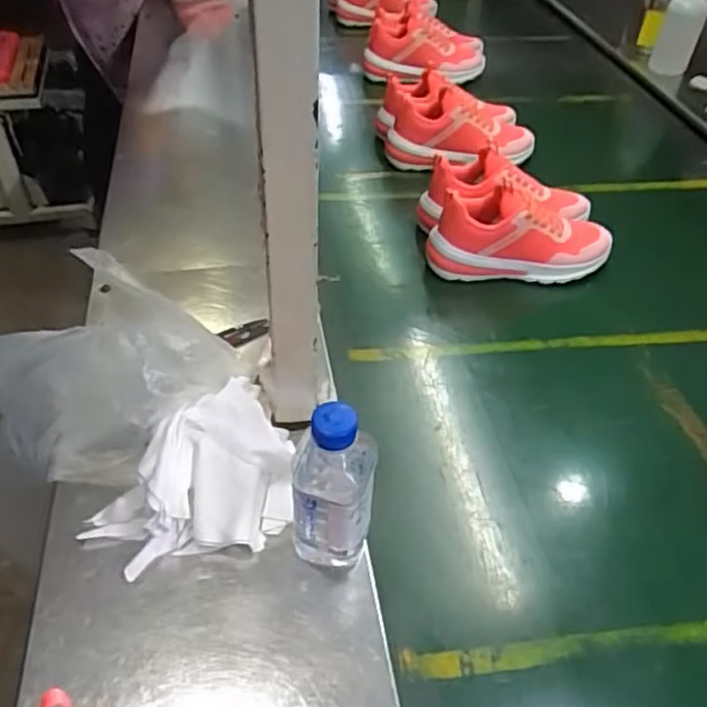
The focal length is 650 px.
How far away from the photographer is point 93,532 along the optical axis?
550 mm

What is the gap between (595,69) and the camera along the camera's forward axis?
1.370 meters

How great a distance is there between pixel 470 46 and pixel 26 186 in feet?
4.202

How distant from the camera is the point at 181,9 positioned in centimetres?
150.1

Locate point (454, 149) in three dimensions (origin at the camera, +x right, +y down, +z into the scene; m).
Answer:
(0.160, -0.323, 1.034)

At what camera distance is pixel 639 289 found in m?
0.896

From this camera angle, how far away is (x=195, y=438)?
0.575m

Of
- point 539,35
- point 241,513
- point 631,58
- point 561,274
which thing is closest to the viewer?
point 241,513

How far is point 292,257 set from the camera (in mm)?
513

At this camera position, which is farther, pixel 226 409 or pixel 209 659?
pixel 226 409

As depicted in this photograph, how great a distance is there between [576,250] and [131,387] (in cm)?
58.0

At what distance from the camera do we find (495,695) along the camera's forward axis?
0.498 m

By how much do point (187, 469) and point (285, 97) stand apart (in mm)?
319

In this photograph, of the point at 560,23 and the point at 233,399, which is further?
the point at 560,23

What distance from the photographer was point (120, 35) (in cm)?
141.2

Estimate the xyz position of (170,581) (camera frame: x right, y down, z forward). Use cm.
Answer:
(-14.8, 18.5, 53.1)

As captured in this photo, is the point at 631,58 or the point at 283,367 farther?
the point at 631,58

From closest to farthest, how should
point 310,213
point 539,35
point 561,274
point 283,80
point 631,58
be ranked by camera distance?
point 283,80, point 310,213, point 561,274, point 631,58, point 539,35

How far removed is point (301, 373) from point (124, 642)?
256mm

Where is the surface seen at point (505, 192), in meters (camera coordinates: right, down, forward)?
(0.188, -0.199, 0.806)

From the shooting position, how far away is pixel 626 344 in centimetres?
79.3

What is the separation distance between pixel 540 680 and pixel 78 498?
0.416 meters

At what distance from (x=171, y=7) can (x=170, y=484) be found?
1.329 metres
